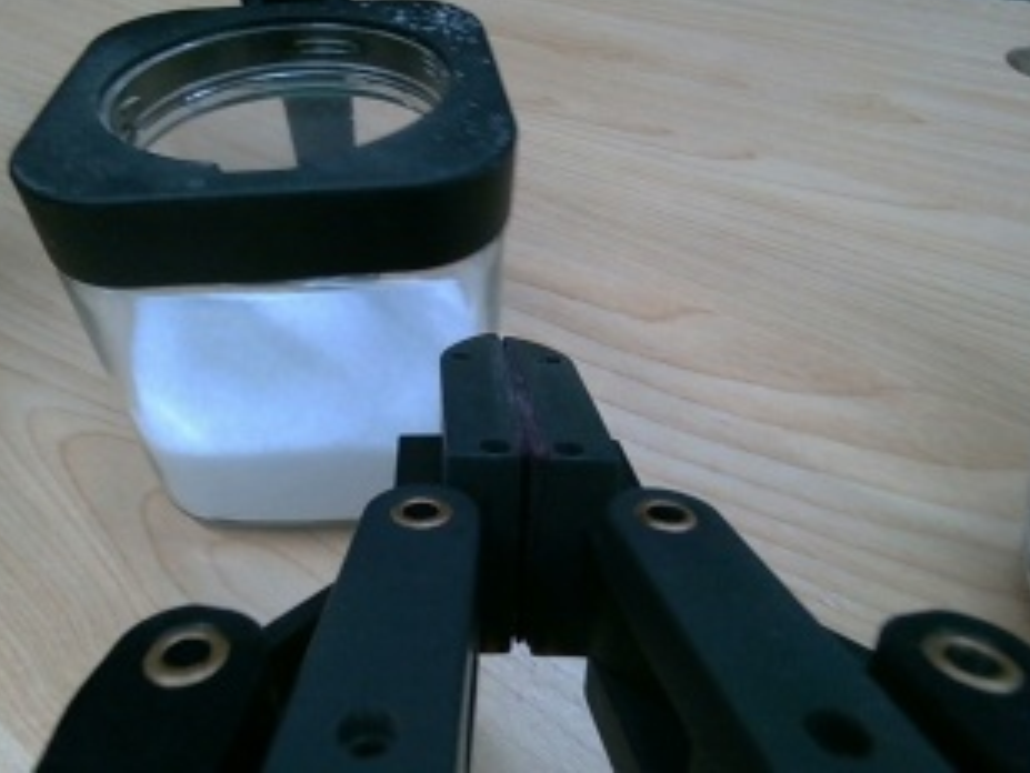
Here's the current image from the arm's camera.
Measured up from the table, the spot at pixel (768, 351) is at 0 millimetres.
